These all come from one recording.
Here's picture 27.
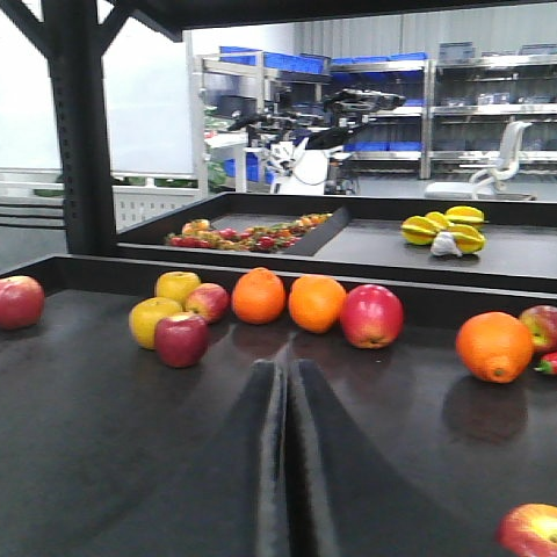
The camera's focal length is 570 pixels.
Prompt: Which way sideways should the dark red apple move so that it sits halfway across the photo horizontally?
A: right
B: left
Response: A: right

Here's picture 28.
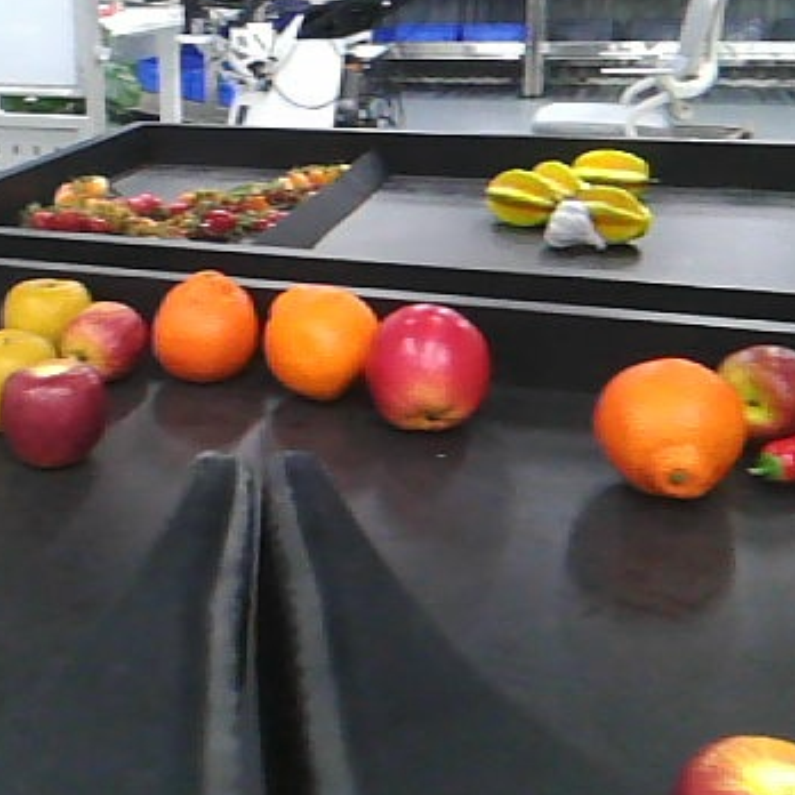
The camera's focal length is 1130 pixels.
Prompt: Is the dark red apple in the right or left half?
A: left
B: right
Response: A: left

